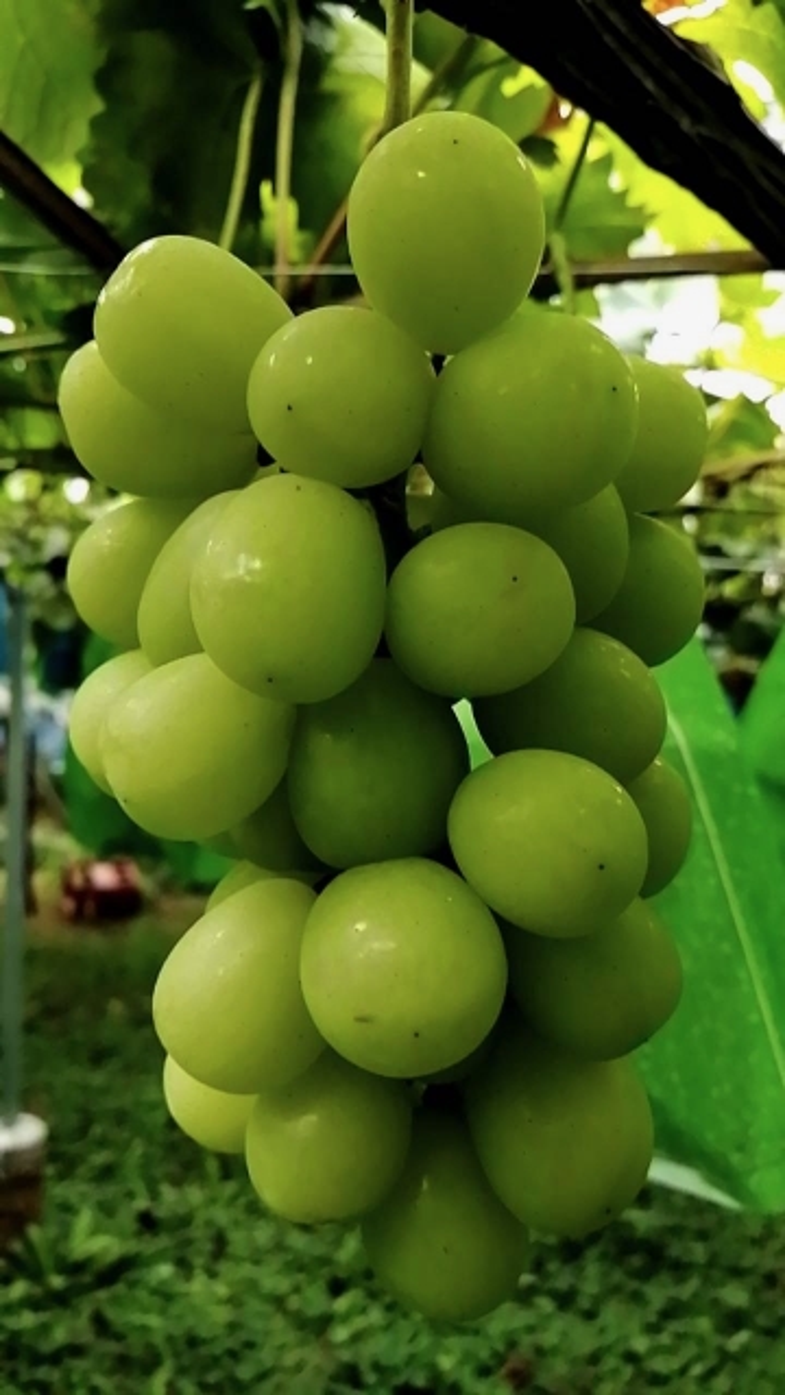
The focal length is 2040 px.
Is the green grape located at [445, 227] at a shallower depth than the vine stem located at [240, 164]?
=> Yes
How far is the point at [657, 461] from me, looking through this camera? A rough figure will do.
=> 31 cm
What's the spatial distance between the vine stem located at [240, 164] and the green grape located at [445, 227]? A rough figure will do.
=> 17 cm
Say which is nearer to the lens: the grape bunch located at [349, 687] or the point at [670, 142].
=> The grape bunch located at [349, 687]
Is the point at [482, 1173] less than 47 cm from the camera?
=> Yes
